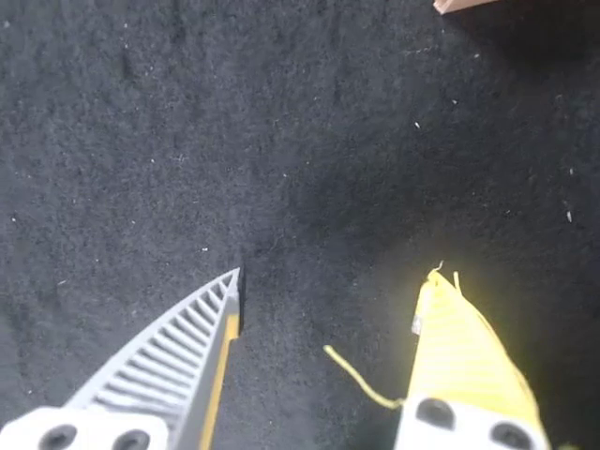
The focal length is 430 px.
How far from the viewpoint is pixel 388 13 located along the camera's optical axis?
0.478 feet

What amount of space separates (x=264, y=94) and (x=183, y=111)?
0.102ft

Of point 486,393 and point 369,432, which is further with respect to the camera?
point 369,432

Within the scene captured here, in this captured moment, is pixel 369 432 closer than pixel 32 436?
No

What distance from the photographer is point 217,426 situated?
171 millimetres

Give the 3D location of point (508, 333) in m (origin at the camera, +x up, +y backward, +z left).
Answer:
(-0.040, -0.153, -0.078)

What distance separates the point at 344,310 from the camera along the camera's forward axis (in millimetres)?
159

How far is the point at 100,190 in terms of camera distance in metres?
0.166

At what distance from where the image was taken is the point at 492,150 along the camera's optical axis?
0.147m

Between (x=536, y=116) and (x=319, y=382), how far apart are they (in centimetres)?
12.2

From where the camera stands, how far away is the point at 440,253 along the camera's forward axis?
0.153 meters

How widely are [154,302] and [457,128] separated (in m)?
0.130

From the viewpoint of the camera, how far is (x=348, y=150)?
0.153 meters

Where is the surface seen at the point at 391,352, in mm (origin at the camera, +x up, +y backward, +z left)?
(-49, -159, -38)

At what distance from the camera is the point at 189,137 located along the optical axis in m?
0.159

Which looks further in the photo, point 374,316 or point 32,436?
point 374,316

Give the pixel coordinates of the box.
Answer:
[459, 5]
